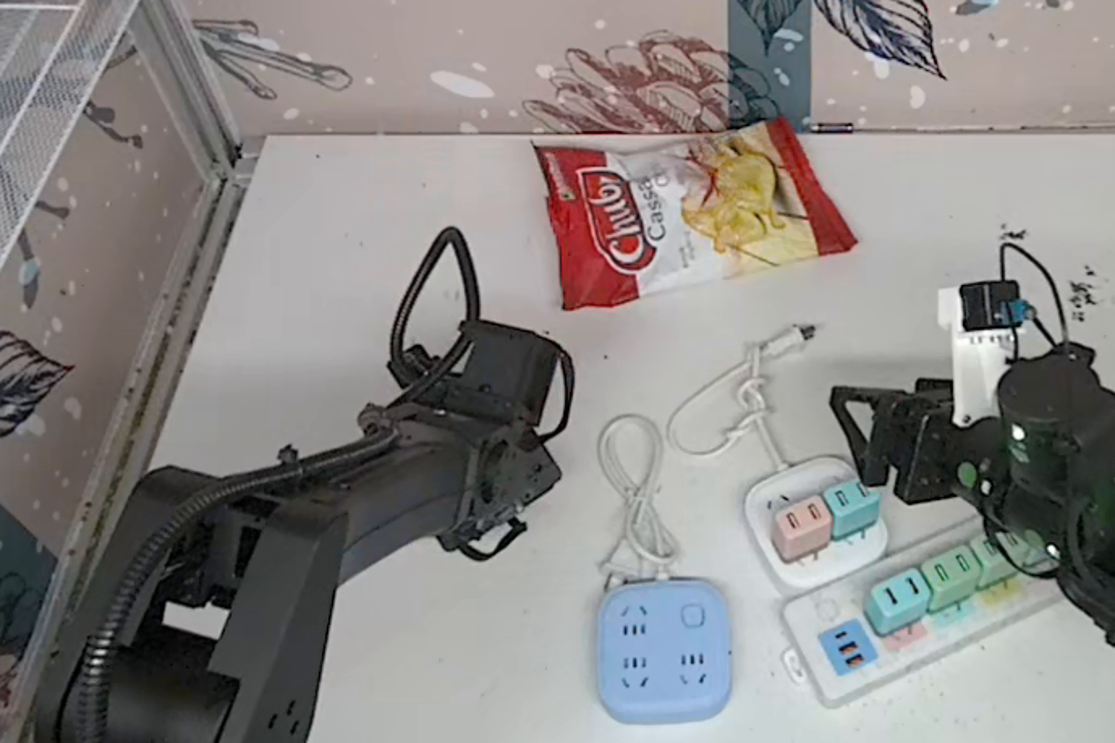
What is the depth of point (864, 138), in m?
1.274
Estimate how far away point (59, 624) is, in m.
0.963
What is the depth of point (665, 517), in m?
0.956
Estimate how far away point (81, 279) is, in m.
1.038
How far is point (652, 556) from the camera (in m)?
0.921
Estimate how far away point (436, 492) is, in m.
0.654
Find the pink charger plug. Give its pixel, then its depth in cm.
(800, 533), 87.5 cm
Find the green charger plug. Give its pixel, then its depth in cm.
(945, 580), 84.9 cm
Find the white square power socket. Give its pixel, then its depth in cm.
(839, 562), 90.3 cm
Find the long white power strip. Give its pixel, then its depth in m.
(960, 625), 0.871 m
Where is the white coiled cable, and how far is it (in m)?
(631, 449), 1.001 m
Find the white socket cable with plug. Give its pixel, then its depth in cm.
(797, 335), 104.6 cm
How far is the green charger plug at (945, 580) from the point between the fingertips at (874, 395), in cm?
14.3
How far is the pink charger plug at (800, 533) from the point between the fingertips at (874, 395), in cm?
12.2
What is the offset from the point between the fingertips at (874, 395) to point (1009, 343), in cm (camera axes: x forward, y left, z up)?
-10.8, -7.0, 4.7
